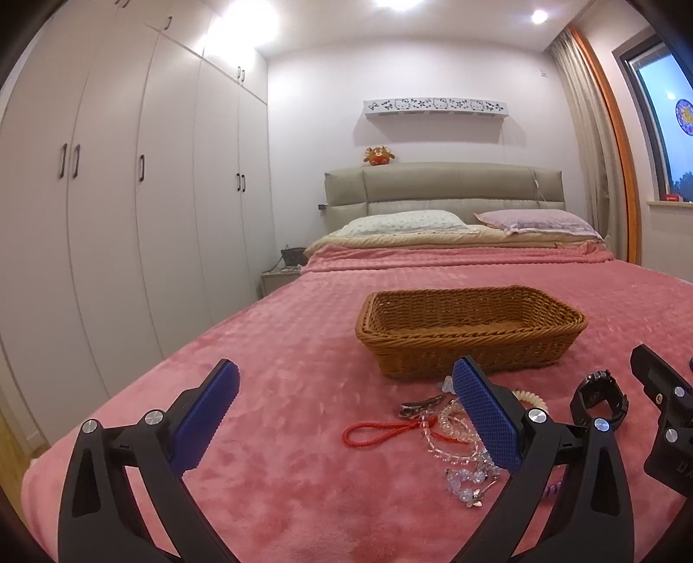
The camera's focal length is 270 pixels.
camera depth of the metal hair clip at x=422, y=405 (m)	0.230
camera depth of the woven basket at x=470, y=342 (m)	0.235
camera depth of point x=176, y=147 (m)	1.009
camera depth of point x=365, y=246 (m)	1.259
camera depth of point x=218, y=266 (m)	1.422
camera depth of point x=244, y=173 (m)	1.672
